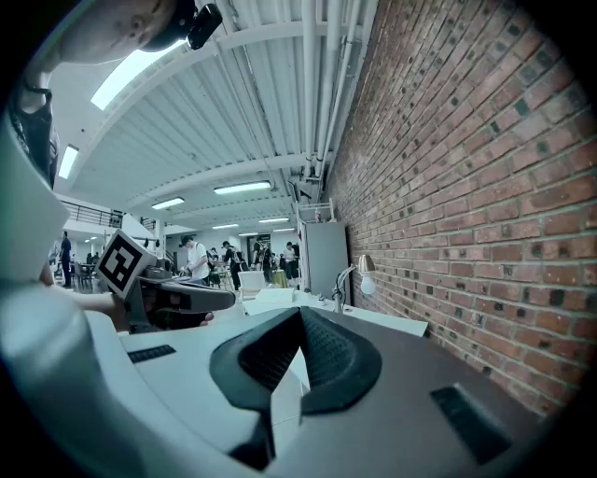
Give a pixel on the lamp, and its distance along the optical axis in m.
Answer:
(367, 264), 0.431 m

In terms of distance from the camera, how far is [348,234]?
1792 millimetres

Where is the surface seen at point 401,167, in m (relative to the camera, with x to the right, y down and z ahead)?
(0.576, -0.398, 0.654)

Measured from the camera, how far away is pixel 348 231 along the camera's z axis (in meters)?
1.78

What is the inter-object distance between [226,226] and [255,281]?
8.788 feet

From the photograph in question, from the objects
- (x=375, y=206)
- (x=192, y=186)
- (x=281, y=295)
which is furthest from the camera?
(x=192, y=186)

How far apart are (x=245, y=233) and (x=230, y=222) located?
0.61 meters

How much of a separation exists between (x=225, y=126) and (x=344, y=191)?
1883 millimetres

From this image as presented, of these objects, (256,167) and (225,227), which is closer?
(256,167)

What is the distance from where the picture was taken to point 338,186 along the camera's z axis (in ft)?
6.64

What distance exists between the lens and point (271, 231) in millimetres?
4250

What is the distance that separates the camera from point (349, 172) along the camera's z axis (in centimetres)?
149.8

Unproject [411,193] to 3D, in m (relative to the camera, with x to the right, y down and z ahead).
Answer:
(0.587, -0.231, 0.613)

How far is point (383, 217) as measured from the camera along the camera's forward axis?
0.93 metres

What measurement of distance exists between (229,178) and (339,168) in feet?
7.86

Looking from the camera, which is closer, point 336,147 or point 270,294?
point 270,294

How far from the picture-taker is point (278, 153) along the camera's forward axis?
2.31 metres

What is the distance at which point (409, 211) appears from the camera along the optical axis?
0.66m
